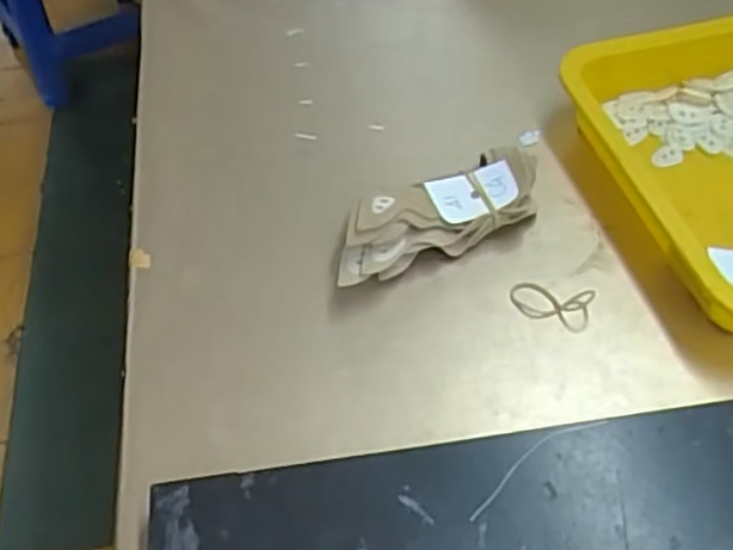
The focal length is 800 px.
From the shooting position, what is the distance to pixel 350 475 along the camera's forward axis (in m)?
0.378

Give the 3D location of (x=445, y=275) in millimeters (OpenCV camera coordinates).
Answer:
(48, 0, 485)

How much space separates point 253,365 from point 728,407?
0.839ft

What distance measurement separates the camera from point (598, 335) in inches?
17.67

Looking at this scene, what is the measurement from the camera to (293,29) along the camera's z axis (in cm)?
66.4

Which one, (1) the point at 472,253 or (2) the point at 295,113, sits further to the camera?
(2) the point at 295,113

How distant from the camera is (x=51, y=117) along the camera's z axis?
1728 millimetres

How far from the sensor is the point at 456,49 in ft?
2.077

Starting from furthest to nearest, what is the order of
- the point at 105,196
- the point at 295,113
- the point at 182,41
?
the point at 105,196
the point at 182,41
the point at 295,113

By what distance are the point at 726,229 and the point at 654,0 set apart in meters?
0.297

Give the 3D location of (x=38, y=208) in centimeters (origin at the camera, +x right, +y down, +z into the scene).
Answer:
(-62.5, -12.6, 157.0)

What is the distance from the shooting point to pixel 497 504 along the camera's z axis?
36.3cm

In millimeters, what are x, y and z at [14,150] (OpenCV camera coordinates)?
(-696, -245, 1637)

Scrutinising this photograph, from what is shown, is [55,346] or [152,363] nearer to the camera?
[152,363]

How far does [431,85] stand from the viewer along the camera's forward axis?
60.0 cm

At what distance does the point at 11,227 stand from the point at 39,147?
236 millimetres

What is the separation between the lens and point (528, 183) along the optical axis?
19.37 inches

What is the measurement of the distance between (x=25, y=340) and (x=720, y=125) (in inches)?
46.48

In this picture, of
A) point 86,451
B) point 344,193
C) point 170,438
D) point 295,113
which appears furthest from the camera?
point 86,451

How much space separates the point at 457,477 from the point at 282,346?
14.1 centimetres

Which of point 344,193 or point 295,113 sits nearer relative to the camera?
point 344,193

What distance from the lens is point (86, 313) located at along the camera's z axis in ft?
4.431

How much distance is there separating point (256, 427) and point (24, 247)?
47.75 inches
